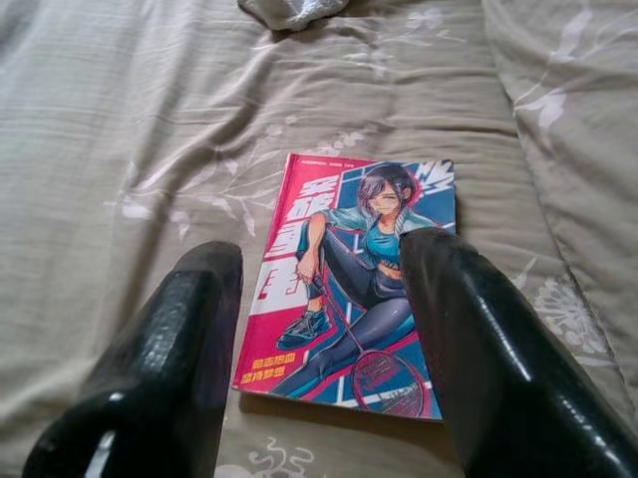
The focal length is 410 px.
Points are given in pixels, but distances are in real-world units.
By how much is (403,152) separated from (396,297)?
0.156 m

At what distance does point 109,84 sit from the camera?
432mm

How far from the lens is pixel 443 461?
0.794 ft

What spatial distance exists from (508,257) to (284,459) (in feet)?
0.710

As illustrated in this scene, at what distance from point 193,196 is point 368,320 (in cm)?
19.0

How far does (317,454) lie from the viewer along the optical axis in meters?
0.249

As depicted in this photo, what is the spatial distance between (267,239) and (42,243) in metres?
0.193

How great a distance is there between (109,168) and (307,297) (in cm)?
23.3

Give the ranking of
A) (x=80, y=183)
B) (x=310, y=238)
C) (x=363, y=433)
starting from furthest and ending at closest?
(x=80, y=183), (x=310, y=238), (x=363, y=433)

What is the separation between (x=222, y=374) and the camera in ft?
0.245

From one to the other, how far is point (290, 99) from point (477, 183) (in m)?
0.204

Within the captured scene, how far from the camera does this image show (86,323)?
0.977 feet

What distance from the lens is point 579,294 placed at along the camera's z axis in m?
0.287

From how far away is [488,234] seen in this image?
31.7cm

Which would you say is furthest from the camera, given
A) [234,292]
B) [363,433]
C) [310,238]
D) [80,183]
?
[80,183]

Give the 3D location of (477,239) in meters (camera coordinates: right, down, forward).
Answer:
(0.129, 0.003, 0.316)

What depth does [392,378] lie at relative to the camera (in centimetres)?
25.0

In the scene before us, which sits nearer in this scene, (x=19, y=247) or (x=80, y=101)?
(x=19, y=247)

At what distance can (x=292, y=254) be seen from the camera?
0.308 meters

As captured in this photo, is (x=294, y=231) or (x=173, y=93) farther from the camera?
(x=173, y=93)

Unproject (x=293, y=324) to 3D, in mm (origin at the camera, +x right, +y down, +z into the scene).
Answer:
(-15, 62, 276)

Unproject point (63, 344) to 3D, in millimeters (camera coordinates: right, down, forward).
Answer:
(-183, 80, 291)

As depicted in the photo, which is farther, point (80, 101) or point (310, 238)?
point (80, 101)
